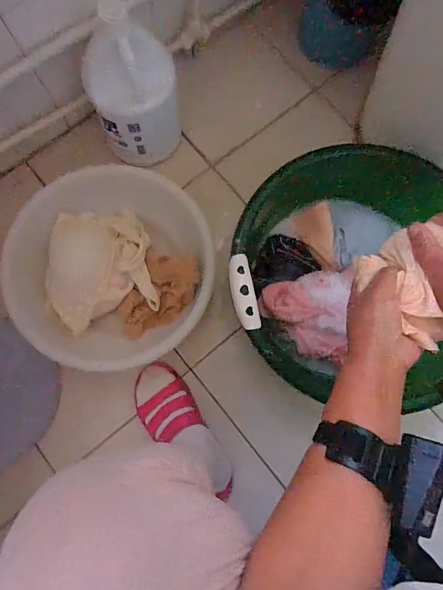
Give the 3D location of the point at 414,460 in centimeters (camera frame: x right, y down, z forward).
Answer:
(15.5, 13.4, 30.1)

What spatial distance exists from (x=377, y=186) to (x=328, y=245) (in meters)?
0.128

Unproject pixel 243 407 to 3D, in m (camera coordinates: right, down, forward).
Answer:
(0.042, 0.217, 0.706)

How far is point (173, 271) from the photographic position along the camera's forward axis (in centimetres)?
67.8

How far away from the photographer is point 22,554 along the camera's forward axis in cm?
22.4

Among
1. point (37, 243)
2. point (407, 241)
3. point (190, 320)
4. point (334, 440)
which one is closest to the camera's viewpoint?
point (334, 440)

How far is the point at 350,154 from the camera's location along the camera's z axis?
60.6 centimetres

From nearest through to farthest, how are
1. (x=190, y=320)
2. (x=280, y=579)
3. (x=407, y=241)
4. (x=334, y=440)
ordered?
(x=280, y=579) < (x=334, y=440) < (x=407, y=241) < (x=190, y=320)

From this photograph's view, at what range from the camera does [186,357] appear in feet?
2.331

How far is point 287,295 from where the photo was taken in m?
0.576

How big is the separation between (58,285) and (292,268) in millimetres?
436

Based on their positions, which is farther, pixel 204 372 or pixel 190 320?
pixel 204 372

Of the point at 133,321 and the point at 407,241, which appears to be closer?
the point at 407,241

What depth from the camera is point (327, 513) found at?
0.301 m

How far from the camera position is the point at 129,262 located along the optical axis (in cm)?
68.6

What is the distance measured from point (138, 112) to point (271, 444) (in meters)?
0.647

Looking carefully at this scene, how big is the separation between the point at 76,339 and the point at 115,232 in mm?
223

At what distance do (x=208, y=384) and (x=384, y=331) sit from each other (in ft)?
1.367

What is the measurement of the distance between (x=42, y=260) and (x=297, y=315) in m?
0.511

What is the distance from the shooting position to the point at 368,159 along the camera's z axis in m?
0.611

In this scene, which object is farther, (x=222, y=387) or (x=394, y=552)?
(x=222, y=387)

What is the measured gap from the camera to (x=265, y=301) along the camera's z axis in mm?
597

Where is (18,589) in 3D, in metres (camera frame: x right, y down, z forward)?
(-0.119, 0.173, 0.214)
